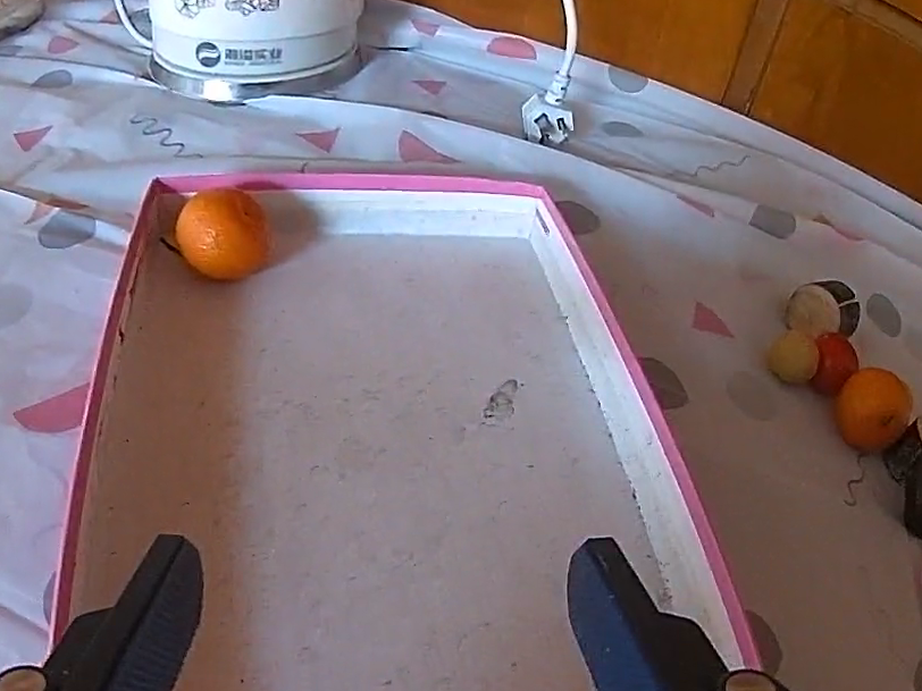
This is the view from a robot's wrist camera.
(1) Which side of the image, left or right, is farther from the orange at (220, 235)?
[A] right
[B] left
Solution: [A]
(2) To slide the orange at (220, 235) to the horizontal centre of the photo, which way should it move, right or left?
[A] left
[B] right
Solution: [B]
